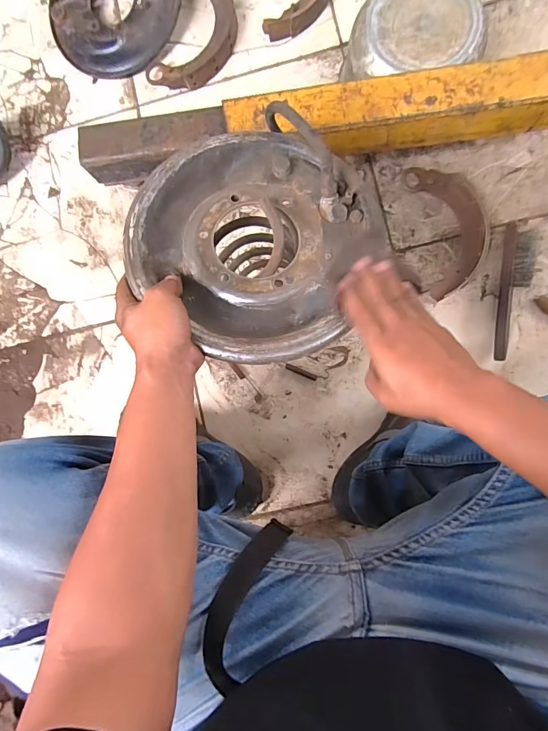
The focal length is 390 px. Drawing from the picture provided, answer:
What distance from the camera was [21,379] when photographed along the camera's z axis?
0.77m

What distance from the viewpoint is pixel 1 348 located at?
774 millimetres

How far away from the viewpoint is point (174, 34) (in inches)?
29.01

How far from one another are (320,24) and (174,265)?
62.7 cm

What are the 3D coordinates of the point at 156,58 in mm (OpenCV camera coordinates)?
(-219, -573, 735)

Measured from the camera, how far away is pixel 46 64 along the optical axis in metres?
0.78

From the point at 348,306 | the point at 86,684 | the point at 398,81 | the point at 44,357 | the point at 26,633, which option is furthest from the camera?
the point at 44,357

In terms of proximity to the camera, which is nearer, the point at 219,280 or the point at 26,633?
the point at 26,633

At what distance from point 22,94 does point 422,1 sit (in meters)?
0.74

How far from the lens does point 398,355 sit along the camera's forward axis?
0.35m

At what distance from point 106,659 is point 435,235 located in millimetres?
717

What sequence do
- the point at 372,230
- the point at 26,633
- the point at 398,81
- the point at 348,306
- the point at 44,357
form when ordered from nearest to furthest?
the point at 26,633 < the point at 348,306 < the point at 372,230 < the point at 398,81 < the point at 44,357

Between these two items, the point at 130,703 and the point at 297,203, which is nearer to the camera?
the point at 130,703

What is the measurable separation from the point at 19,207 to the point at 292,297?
26.74 inches

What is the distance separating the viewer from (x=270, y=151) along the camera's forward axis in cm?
44.6

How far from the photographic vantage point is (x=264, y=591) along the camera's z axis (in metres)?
0.34

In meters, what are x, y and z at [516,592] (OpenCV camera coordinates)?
(0.186, 0.174, 0.302)

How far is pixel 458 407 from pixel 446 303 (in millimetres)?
415

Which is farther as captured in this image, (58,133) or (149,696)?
(58,133)

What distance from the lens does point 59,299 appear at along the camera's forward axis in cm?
76.4

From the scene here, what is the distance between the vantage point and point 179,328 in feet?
1.16

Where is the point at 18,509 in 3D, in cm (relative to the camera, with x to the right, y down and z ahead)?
(-18.3, 10.3, 28.2)

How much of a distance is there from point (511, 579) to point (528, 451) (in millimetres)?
105
